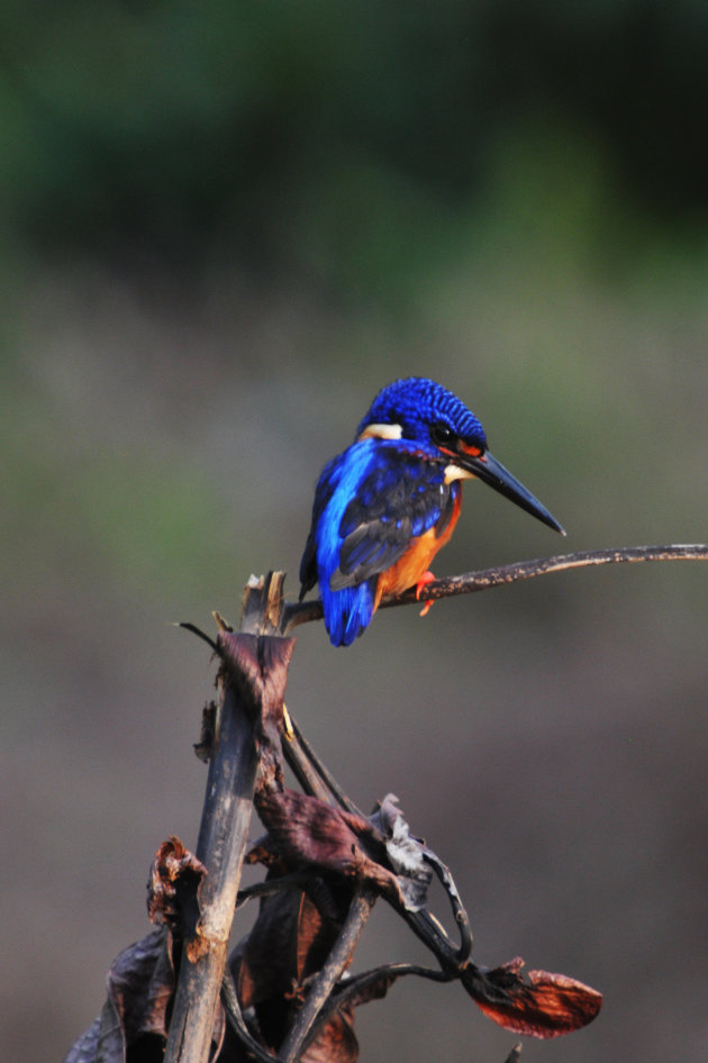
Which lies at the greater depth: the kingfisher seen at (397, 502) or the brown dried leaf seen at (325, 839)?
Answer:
The kingfisher lies farther out.
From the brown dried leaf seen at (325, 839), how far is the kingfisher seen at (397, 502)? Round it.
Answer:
Approximately 6 in.
